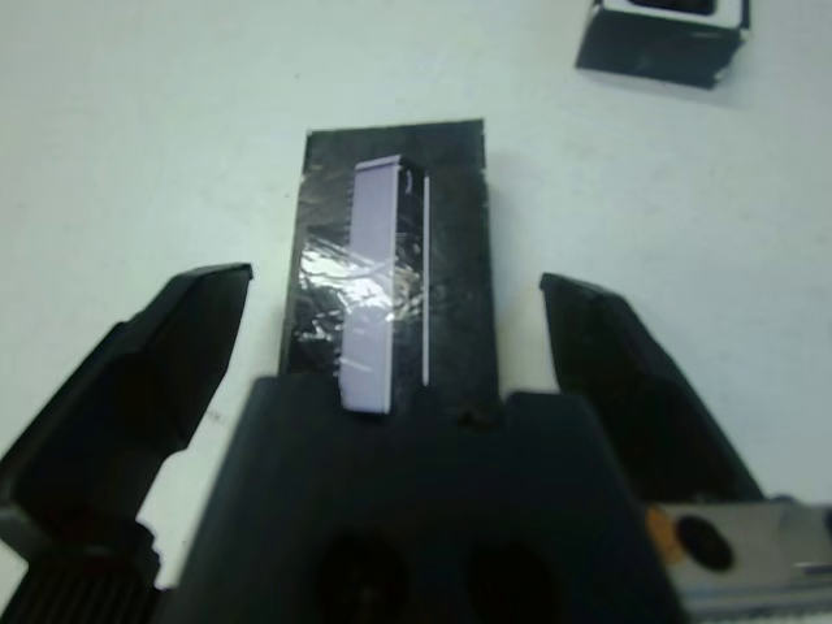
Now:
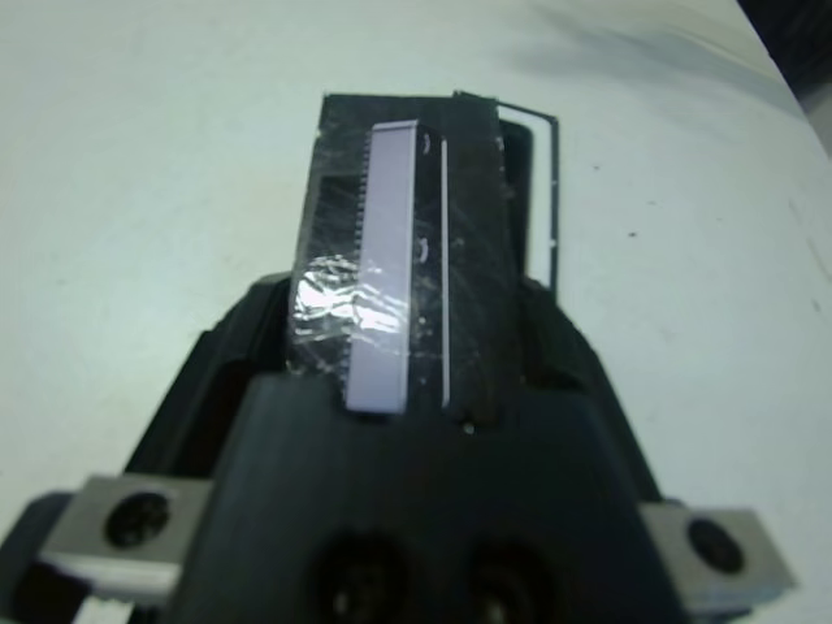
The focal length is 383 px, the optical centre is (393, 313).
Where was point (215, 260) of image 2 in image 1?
[402, 47]
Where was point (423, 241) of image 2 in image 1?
moved
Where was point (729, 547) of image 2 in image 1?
on the gripper
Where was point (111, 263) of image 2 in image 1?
[322, 60]
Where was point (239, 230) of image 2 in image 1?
[419, 20]
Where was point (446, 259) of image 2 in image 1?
moved
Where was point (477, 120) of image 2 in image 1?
moved
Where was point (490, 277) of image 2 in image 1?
moved
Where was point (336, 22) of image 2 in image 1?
out of view
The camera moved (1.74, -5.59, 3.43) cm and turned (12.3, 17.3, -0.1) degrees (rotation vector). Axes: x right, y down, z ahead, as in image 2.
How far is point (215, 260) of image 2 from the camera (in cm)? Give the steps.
Match in image 1: (402, 47)
Lens distortion: small
Corrected for the turn = (402, 47) rotated by (-12.3, -17.3, 0.1) degrees = (289, 148)
Shift in y = 148 − 260 = -112 px
Pixels from centre = 148 − 313 = -165 px
Depth = (focal length × move down − pixels from centre × move ahead) ÷ shift = (383 × (-5.59) − (-165) × 3.43) ÷ (-112) = (-2140.97 − (-565.95)) ÷ (-112) = -1575.02 ÷ (-112) = 14.1 cm
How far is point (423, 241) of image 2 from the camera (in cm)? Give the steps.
Match in image 1: it moved, so can't triangulate
Depth ≈ 9.3 cm
